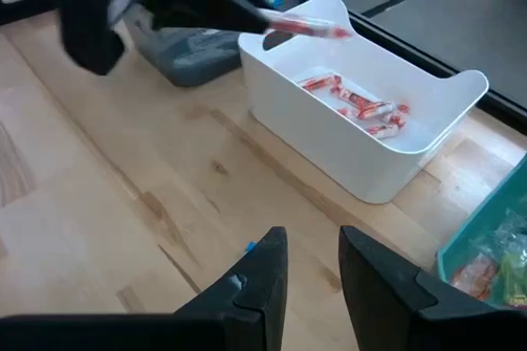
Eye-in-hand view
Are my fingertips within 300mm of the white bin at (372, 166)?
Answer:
yes
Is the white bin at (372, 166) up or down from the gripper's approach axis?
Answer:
down
